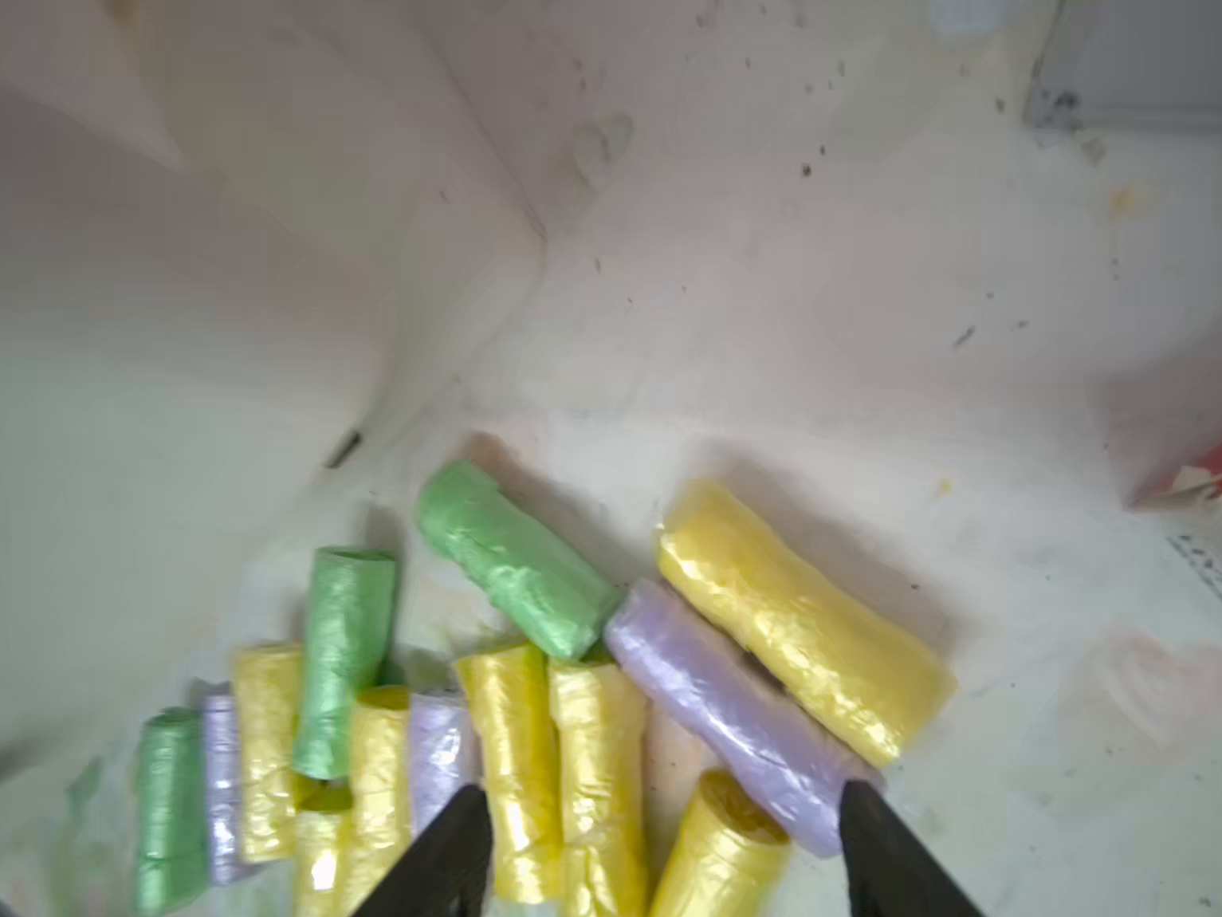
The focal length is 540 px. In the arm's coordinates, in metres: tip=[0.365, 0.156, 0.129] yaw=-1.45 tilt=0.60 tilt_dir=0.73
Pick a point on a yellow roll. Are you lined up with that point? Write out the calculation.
Yellow roll: pixel (804, 612)
Spot straight below the gripper: (769, 661)
Offset right in the picture: about 0.011 m
Offset up in the picture: about 0.017 m
Picture right, in the arm's axes = (cos(yaw), sin(yaw)) = (cos(-1.45), sin(-1.45)) = (0.121, -0.993)
Picture up, in the arm's axes = (-sin(yaw), cos(yaw)) = (0.993, 0.121)
Move = offset right * picture right + offset up * picture up = 0.011 * (0.121, -0.993) + 0.017 * (0.993, 0.121) = (0.018, -0.009) m
Target = tip + move = (0.365, 0.156) + (0.018, -0.009) = (0.383, 0.147) m
Length of the move = sqrt(0.018^2 + (-0.009)^2) = 0.02012 m
Lined up (within 0.02 m)? 0.02012 >= 0.02, so no
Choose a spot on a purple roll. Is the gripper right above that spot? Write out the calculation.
Purple roll: pixel (728, 721)
Spot straight below the gripper: (769, 661)
Offset right in the picture: about -0.015 m
Offset up in the picture: about -0.020 m
Picture right, in the arm's axes = (cos(yaw), sin(yaw)) = (cos(-1.45), sin(-1.45)) = (0.121, -0.993)
Picture up, in the arm's axes = (-sin(yaw), cos(yaw)) = (0.993, 0.121)
Move = offset right * picture right + offset up * picture up = -0.015 * (0.121, -0.993) + (-0.020) * (0.993, 0.121) = (-0.022, 0.012) m
Target = tip + move = (0.365, 0.156) + (-0.022, 0.012) = (0.343, 0.168) m
Length of the move = sqrt((-0.022)^2 + 0.012^2) = 0.025 m
Lined up (within 0.02 m)? 0.025 >= 0.02, so no
